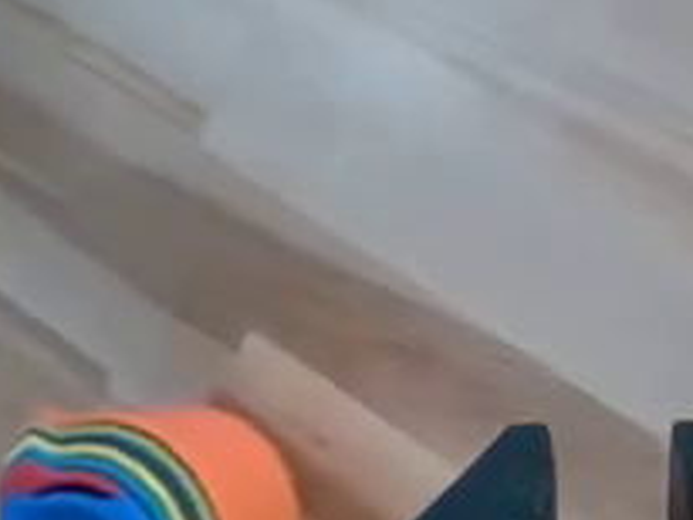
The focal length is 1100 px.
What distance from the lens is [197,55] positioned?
1.262 feet

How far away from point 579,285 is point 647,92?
0.060m

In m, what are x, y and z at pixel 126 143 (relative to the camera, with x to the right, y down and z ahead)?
(-0.074, -0.041, 0.400)

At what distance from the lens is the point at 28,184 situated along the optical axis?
1.379 ft

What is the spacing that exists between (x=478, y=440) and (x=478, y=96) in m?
0.107

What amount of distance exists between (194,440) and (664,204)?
0.156m

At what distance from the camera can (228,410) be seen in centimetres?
38.3

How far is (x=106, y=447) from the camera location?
1.076 ft

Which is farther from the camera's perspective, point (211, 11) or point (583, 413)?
point (211, 11)

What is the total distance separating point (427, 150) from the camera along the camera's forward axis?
1.134 ft

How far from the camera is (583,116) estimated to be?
321 millimetres

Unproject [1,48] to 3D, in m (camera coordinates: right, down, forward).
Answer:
(-0.123, -0.077, 0.424)

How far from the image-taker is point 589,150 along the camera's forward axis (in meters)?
0.321

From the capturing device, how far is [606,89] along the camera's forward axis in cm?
31.8

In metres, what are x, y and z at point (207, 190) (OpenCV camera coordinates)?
(-0.045, -0.023, 0.385)

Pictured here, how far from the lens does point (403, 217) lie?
0.350 meters

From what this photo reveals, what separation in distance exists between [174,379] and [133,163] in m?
0.077

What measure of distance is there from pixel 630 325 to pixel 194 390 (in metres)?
0.156

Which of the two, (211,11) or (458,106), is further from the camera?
(211,11)

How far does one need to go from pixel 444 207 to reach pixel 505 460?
0.827ft
